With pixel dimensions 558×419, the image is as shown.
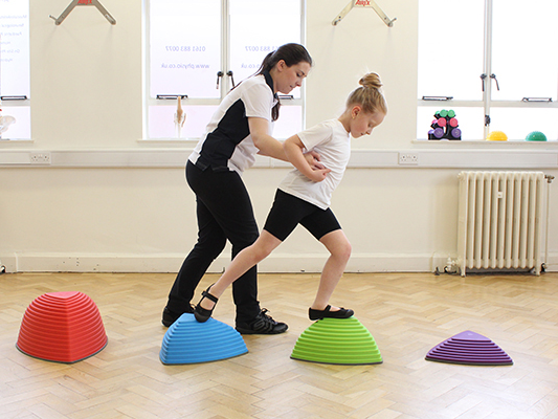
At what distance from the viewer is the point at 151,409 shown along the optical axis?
5.51 ft

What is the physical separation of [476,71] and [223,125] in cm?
280

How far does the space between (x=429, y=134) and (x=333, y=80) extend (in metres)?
0.86

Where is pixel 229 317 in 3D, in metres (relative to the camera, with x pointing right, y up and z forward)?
(-0.26, -0.57, 2.78)

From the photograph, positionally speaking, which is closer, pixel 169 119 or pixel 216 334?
pixel 216 334

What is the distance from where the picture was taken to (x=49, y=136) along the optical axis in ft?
12.9

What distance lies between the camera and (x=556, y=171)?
4.14 metres

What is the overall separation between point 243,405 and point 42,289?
7.14 ft

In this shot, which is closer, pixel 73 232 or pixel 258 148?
pixel 258 148

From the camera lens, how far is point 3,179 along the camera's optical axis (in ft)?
12.9

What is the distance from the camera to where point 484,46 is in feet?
13.9

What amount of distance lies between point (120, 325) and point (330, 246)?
1148 millimetres

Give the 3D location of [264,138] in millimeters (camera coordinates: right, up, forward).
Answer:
(-60, 289, 2166)

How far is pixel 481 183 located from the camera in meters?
3.91

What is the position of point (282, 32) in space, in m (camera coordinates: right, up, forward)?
(0.02, 1.37, 4.11)

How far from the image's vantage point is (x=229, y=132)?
2.25m

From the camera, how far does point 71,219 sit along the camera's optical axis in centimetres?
396

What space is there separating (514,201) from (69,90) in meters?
3.41

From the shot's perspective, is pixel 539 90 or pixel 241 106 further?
pixel 539 90

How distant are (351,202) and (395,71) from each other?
1036 mm

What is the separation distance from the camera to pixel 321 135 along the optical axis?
2.14 metres
